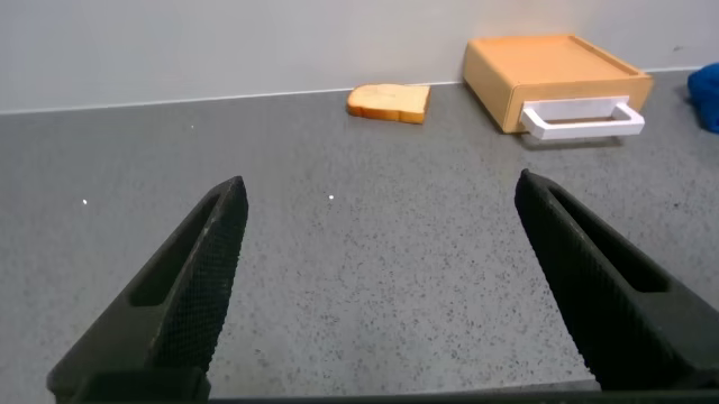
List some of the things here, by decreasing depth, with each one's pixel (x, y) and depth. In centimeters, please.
bread slice: [404, 103], 58.9 cm
orange box with drawer: [506, 73], 52.8 cm

